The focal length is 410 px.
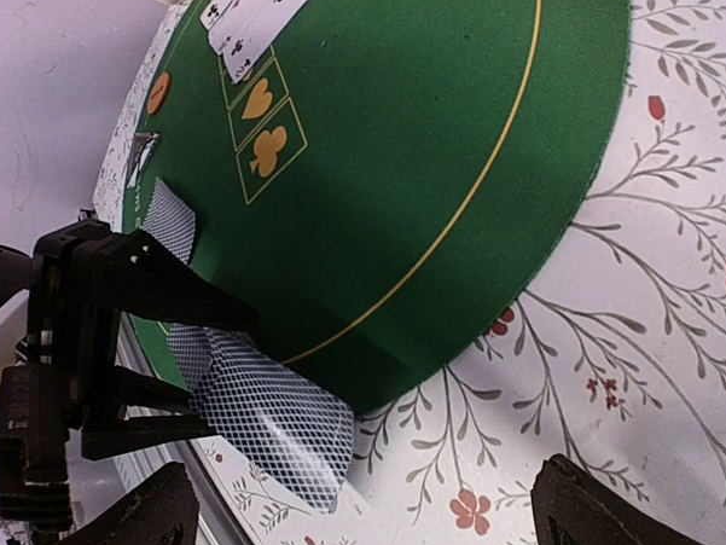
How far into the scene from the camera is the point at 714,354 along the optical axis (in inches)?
3.51

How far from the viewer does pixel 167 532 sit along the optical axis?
77mm

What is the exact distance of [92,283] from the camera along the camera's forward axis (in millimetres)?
134

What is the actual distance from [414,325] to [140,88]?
19.75 inches

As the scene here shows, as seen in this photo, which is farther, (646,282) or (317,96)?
(317,96)

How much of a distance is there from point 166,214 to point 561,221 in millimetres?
293

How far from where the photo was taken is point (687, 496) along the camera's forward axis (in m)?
0.086

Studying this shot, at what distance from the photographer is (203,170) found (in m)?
0.280

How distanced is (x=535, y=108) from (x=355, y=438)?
15.2 centimetres

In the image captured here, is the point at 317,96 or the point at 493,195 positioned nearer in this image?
the point at 493,195

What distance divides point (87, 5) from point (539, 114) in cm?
64.8

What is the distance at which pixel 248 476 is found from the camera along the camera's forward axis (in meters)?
0.212

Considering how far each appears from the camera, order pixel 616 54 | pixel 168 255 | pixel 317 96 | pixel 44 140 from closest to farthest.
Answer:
pixel 616 54 < pixel 168 255 < pixel 317 96 < pixel 44 140

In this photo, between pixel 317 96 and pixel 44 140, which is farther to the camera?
pixel 44 140

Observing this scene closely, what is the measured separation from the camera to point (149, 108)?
1.271ft

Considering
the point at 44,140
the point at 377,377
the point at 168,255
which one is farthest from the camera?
the point at 44,140

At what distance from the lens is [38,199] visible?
1.716 feet

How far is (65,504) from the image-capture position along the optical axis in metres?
0.080

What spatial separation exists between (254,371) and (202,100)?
242 mm

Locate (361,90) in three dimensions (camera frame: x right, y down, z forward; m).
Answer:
(0.000, -0.089, 0.189)

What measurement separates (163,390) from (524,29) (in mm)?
246

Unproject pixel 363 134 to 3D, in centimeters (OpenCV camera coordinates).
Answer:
(0.0, -6.4, 18.4)

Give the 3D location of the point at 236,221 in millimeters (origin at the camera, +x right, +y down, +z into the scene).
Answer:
(-77, -31, 241)
